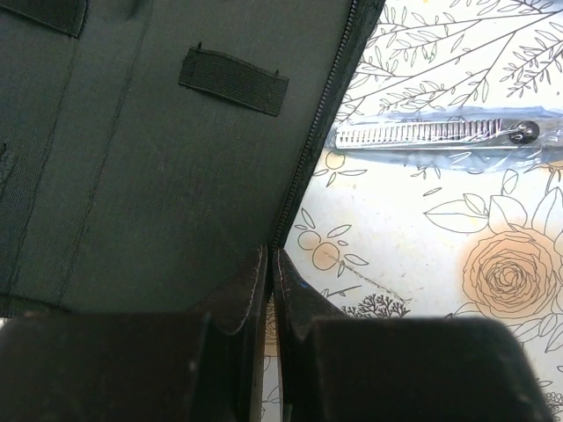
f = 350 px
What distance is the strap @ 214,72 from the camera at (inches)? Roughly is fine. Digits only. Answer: 5
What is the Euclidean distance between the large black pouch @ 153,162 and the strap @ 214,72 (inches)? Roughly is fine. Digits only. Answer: 2
